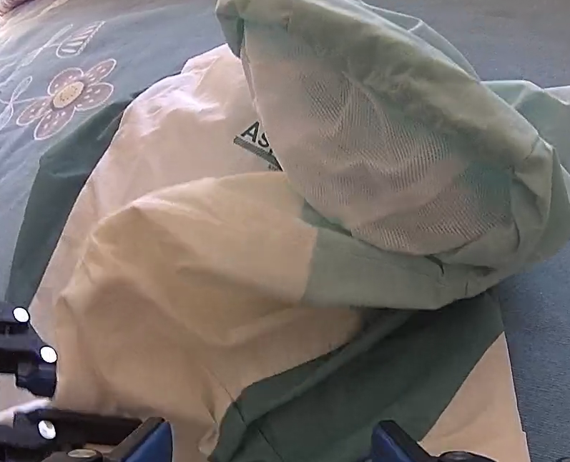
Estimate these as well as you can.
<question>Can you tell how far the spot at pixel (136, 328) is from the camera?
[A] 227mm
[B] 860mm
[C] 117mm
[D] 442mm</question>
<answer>A</answer>
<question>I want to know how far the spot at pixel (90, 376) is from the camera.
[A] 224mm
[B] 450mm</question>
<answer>A</answer>
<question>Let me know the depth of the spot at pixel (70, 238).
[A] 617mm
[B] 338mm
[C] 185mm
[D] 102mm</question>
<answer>B</answer>
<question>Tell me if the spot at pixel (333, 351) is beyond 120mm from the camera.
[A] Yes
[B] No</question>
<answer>A</answer>
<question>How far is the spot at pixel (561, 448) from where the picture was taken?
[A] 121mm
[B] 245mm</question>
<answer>B</answer>
